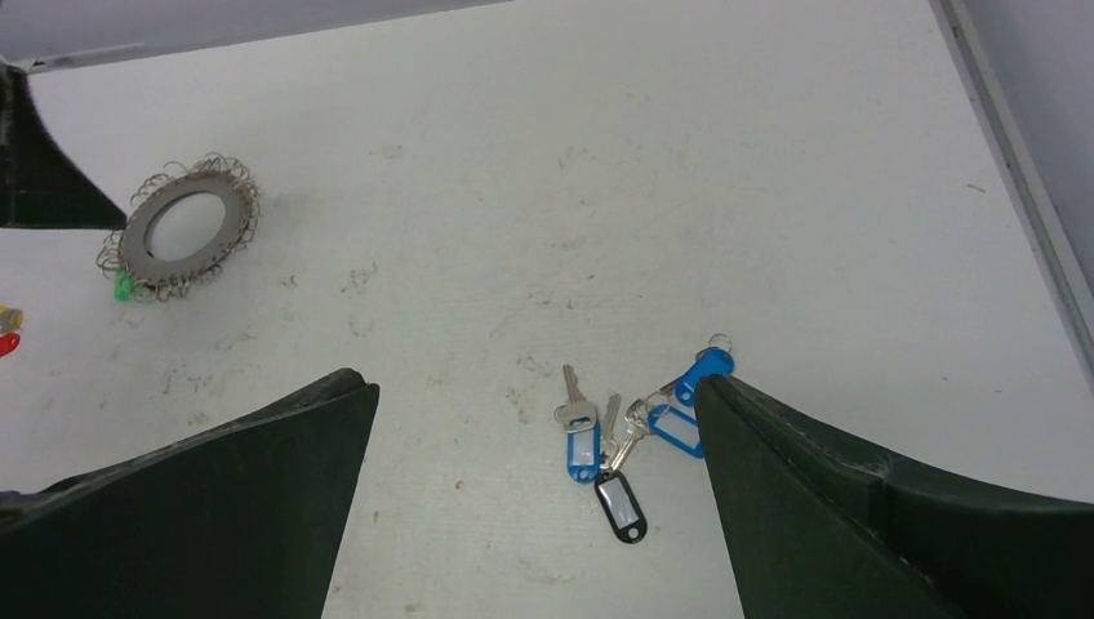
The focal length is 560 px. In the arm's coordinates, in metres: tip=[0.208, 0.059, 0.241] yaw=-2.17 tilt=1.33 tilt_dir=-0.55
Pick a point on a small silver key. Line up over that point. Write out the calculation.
Small silver key: at (636, 415)
Where the gripper would land: (609, 496)
Error right in the picture ≈ 0.021 m
Error up in the picture ≈ 0.053 m
Picture right, in the arm's axes = (cos(yaw), sin(yaw)) = (cos(-2.17), sin(-2.17)) = (-0.564, -0.826)
Picture up, in the arm's axes = (-sin(yaw), cos(yaw)) = (0.826, -0.564)
Move = error right × picture right + error up × picture up = 0.021 × (-0.564, -0.826) + 0.053 × (0.826, -0.564) = (0.032, -0.047) m
Goal = tip + move = (0.208, 0.059) + (0.032, -0.047) = (0.240, 0.012) m
Distance to move = √(0.032² + (-0.047)²) = 0.057 m
Lined up before moving (within 0.02 m)? 0.057 ≥ 0.02, so no
